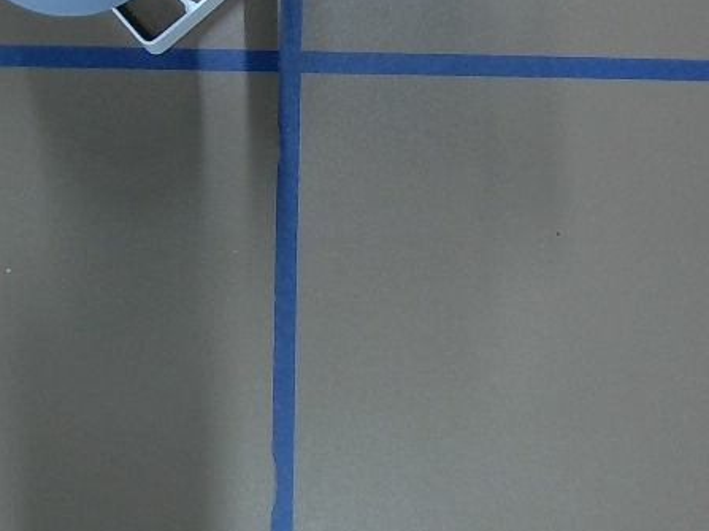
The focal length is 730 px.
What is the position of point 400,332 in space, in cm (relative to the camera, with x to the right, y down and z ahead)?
(2.1, 3.1, 34.2)

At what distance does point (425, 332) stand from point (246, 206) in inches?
4.00

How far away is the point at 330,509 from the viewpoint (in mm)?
341

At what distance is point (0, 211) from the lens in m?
0.333

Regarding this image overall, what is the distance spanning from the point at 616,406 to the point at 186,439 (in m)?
0.202

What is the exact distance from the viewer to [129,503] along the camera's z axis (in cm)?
33.7

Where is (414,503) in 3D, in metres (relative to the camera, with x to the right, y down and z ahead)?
(0.028, 0.111, 0.343)

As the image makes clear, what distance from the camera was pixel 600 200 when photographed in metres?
0.346

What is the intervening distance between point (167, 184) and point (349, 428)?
141 mm

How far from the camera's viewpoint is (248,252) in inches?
13.33

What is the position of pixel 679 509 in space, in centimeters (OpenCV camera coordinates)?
(15.5, 11.6, 34.9)

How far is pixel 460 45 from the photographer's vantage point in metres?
0.343

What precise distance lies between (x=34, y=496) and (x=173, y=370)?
86 mm

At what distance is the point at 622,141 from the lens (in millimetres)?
347

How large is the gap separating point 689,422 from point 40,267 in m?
0.312

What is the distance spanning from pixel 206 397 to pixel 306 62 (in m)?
0.162

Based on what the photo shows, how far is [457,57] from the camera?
34.3 cm

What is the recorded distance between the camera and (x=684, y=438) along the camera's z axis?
0.348 metres
